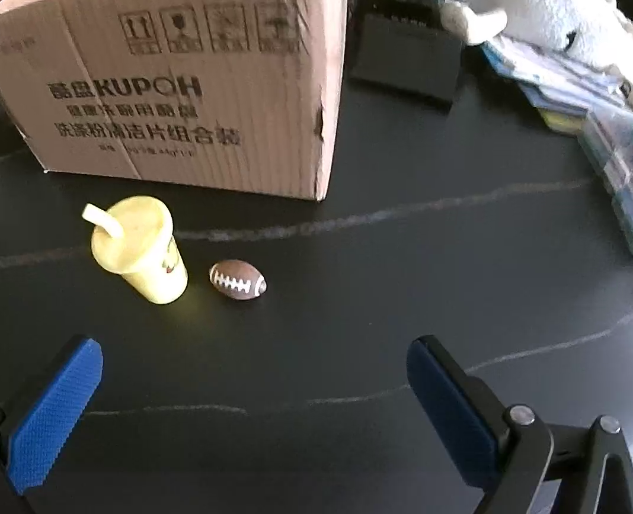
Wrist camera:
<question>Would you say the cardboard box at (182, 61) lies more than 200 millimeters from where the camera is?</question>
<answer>no</answer>
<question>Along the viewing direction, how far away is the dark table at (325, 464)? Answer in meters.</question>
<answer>0.162 meters, roughly.</answer>
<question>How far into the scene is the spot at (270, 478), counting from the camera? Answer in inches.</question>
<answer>It's about 6.2 inches away.</answer>
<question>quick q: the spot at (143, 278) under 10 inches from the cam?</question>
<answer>yes</answer>
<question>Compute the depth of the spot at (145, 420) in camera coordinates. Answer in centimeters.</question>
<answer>The camera is 16.5 centimeters from the spot at (145, 420).</answer>
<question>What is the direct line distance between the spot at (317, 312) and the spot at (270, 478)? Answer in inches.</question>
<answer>3.7 inches or so.</answer>
